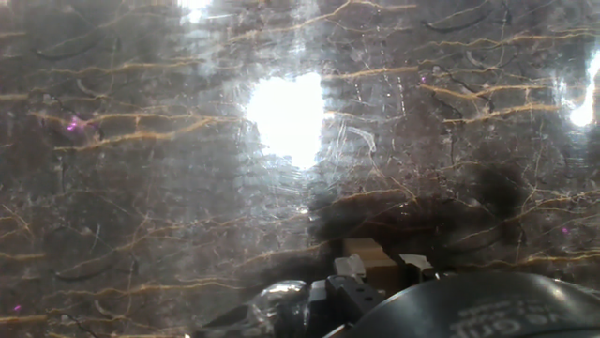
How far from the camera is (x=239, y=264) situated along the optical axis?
283 mm

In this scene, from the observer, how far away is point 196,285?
0.930 feet

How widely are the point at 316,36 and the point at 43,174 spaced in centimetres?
20.2

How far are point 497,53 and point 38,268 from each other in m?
0.336

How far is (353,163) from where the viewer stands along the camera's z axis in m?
0.282

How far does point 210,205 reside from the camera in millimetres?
283

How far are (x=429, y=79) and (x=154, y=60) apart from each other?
182 mm

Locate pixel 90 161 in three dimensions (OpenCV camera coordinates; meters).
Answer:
(-0.143, -0.007, 0.282)

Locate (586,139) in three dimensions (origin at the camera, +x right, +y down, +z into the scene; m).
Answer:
(0.186, -0.022, 0.283)

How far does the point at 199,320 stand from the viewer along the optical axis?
11.17 inches

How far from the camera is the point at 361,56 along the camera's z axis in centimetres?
28.1

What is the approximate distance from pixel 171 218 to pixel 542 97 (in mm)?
259

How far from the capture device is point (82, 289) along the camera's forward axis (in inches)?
11.15

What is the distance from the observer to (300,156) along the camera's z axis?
0.282 m

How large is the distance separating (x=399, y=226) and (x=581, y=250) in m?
0.122

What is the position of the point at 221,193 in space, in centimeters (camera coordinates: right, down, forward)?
(-5.6, 1.5, 28.3)

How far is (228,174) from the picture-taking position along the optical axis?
0.927 feet

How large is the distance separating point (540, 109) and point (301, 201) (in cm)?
17.0
